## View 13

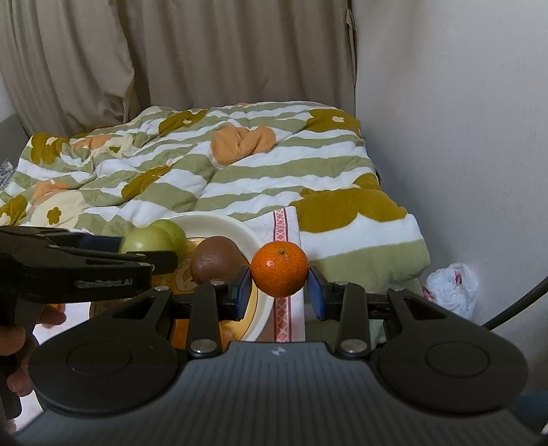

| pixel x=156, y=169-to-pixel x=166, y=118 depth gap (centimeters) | 31.7 |
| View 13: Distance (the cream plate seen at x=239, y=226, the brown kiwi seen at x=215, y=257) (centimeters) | 5.2 |
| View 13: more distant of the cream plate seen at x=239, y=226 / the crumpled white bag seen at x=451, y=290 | crumpled white bag |
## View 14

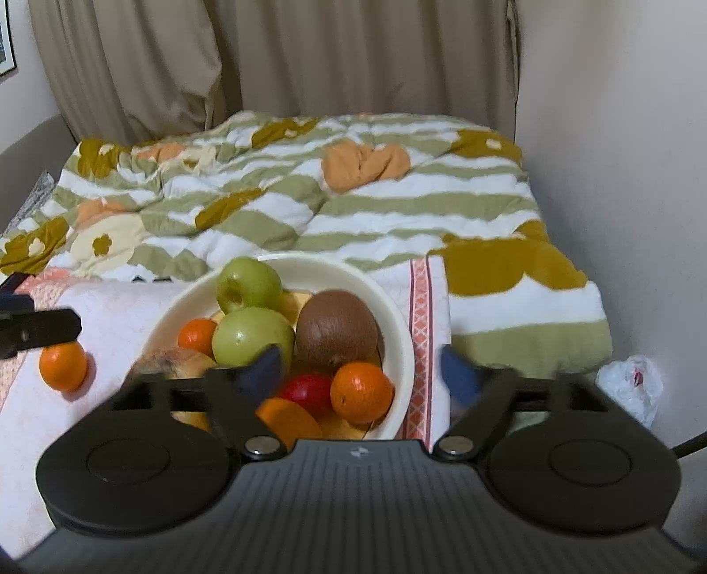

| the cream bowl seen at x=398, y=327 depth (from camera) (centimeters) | 20.7 |
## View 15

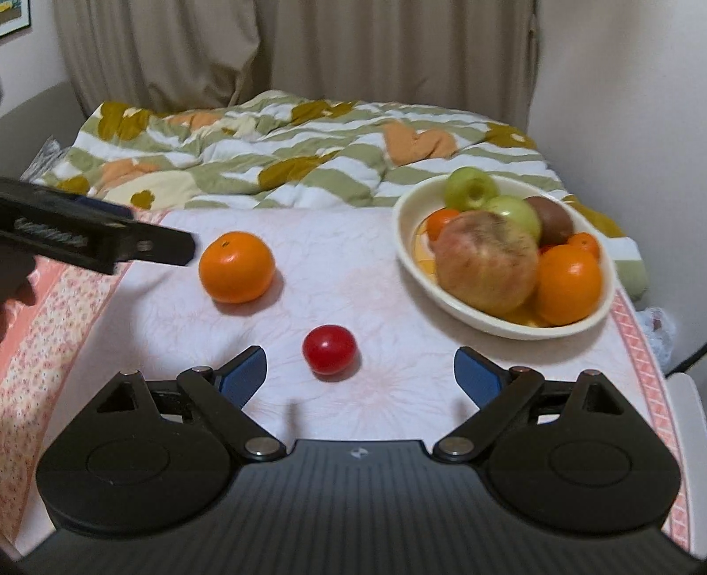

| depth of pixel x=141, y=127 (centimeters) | 83.4 |
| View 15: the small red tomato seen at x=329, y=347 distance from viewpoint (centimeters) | 18.9 |
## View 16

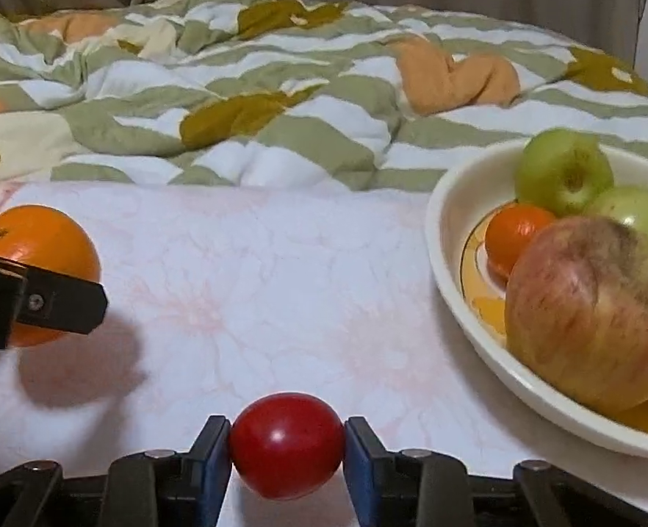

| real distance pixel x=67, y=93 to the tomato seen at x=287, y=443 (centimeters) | 88.9 |
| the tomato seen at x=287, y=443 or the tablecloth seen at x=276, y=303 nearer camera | tomato |
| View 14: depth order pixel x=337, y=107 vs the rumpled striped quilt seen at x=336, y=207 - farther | pixel x=337, y=107 |
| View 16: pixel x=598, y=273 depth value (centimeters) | 15.8 |
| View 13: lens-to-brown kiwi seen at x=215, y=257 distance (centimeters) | 23.7 |
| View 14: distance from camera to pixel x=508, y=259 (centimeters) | 39.6 |
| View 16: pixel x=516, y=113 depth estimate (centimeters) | 77.3 |
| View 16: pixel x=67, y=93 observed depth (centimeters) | 83.2 |
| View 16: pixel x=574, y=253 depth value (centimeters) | 16.5 |
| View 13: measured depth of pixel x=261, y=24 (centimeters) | 99.0 |
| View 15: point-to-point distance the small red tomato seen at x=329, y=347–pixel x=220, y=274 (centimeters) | 9.4 |
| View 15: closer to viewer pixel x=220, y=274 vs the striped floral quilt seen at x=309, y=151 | pixel x=220, y=274 |
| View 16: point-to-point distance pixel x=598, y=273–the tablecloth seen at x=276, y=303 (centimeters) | 13.8 |
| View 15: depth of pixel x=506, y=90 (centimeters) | 116.9 |
